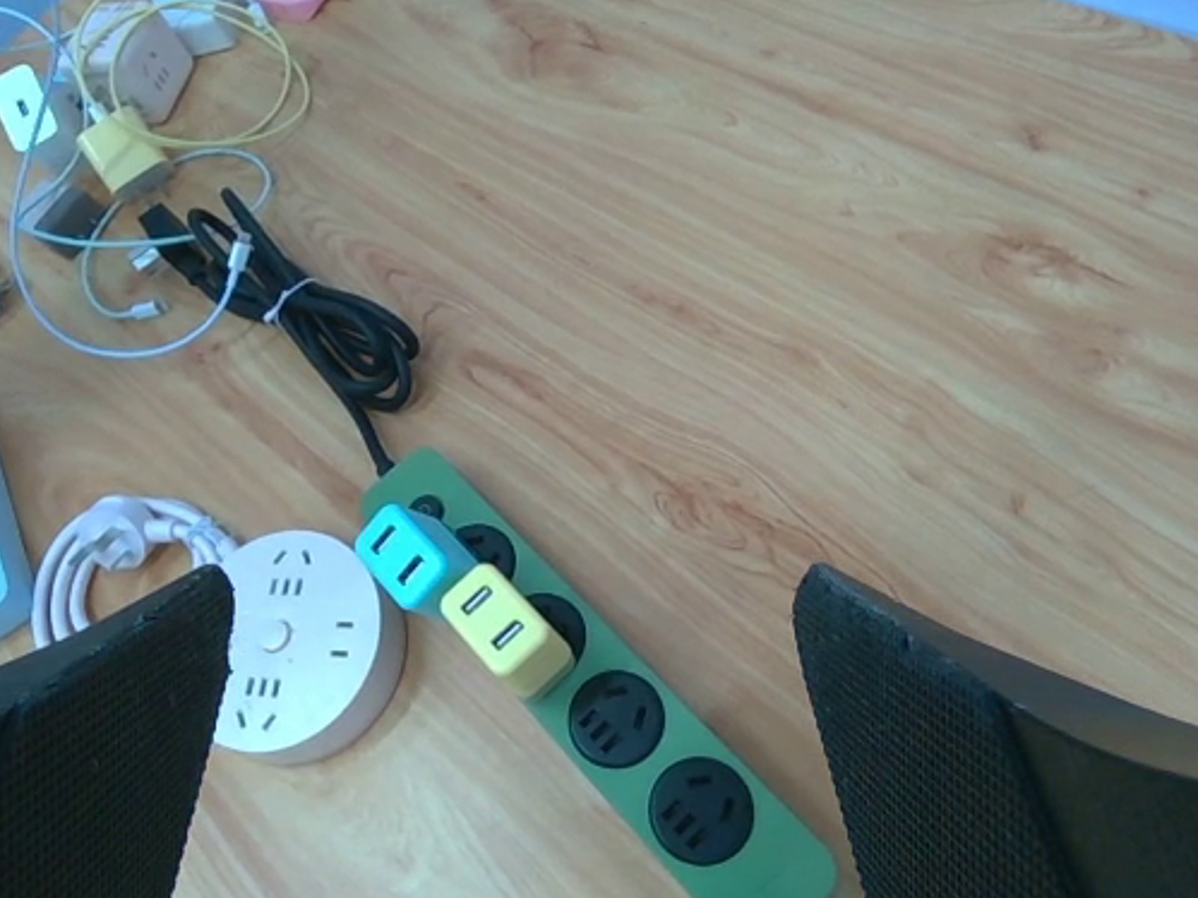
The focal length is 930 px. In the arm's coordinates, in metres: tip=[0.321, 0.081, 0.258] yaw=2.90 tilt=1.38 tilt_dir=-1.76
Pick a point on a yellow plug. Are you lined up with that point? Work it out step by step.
Yellow plug: at (510, 635)
Spot straight below the gripper: (663, 813)
Offset right in the image ≈ -0.045 m
Offset up in the image ≈ 0.054 m
Image right, in the arm's axes = (cos(yaw), sin(yaw)) = (cos(2.90), sin(2.90)) = (-0.971, 0.239)
Image up, in the arm's axes = (-sin(yaw), cos(yaw)) = (-0.239, -0.971)
Move = offset right × image right + offset up × image up = -0.045 × (-0.971, 0.239) + 0.054 × (-0.239, -0.971) = (0.031, -0.063) m
Target = tip + move = (0.321, 0.081) + (0.031, -0.063) = (0.352, 0.018) m
Length of the move = √(0.031² + (-0.063)²) = 0.070 m
Lined up (within 0.02 m)? 0.070 ≥ 0.02, so no
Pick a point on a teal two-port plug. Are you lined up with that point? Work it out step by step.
Teal two-port plug: at (414, 555)
Spot straight below the gripper: (663, 813)
Offset right in the image ≈ -0.081 m
Offset up in the image ≈ 0.086 m
Image right, in the arm's axes = (cos(yaw), sin(yaw)) = (cos(2.90), sin(2.90)) = (-0.971, 0.239)
Image up, in the arm's axes = (-sin(yaw), cos(yaw)) = (-0.239, -0.971)
Move = offset right × image right + offset up × image up = -0.081 × (-0.971, 0.239) + 0.086 × (-0.239, -0.971) = (0.058, -0.103) m
Target = tip + move = (0.321, 0.081) + (0.058, -0.103) = (0.379, -0.022) m
Length of the move = √(0.058² + (-0.103)²) = 0.118 m
Lined up (within 0.02 m)? 0.118 ≥ 0.02, so no
